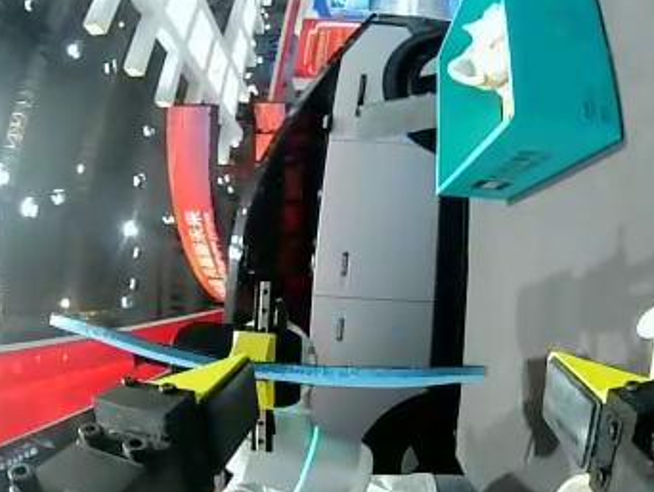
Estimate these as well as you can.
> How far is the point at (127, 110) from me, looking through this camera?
555 centimeters
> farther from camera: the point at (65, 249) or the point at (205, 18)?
the point at (205, 18)
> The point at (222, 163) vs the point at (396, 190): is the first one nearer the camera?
no
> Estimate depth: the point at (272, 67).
690 centimeters
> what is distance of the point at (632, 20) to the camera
29 centimeters
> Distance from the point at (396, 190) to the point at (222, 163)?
476 centimeters
